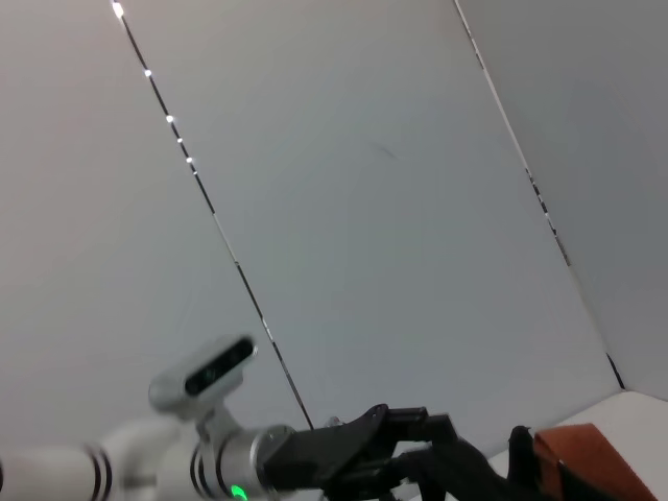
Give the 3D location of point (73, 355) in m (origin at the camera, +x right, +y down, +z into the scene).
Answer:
(-0.329, 0.127, 0.785)

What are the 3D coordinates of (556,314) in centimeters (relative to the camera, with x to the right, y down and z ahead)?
(29.6, 8.6, 87.2)

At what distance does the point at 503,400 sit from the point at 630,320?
19.4 centimetres

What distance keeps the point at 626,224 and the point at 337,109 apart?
1.240 ft

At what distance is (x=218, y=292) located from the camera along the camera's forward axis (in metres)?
0.81

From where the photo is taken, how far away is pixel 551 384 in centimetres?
87.4

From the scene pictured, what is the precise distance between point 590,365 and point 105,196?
680 mm

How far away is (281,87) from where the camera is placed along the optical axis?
80.8 centimetres

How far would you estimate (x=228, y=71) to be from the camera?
0.80 meters

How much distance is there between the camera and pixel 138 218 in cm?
78.9

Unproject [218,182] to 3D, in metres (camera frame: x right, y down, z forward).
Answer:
(-0.155, -0.089, 0.801)

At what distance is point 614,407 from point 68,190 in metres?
0.76

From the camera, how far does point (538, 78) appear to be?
767 mm

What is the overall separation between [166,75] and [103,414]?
428 millimetres

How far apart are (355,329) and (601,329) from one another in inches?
13.31

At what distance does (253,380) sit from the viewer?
81.7 cm

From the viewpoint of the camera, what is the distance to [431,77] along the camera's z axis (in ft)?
2.74

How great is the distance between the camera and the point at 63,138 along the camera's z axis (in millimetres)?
773
